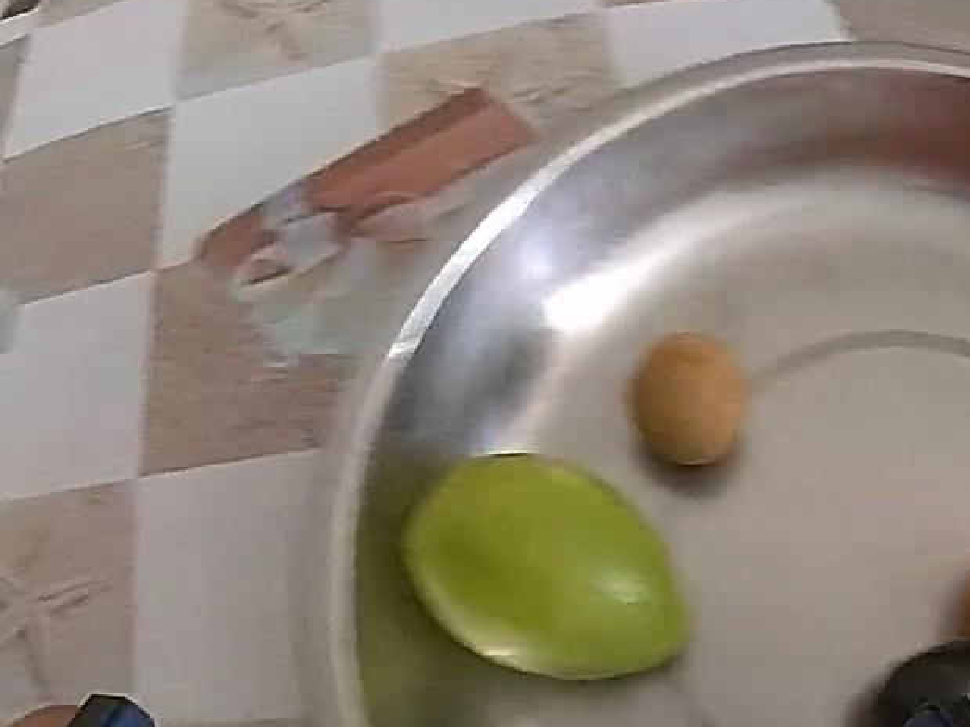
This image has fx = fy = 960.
Regardless of distance from the camera, which is larger, the small brown fruit at (688, 395) or the green fruit at (544, 567)? -> The green fruit
relative to the steel plate at (842, 149), is the small brown fruit at (688, 395) left or right in the picture? -> Left
Quick one: in the image, is the steel plate at (842, 149) right of the green fruit at (544, 567) or left of it? -> Right
If the small brown fruit at (688, 395) were slid to the steel plate at (842, 149), which way would it move in the image, down or up? -> Up
Using the green fruit at (544, 567) as the anchor, which vertical direction in the image is the small brown fruit at (688, 395)? Answer up or down. -> Up
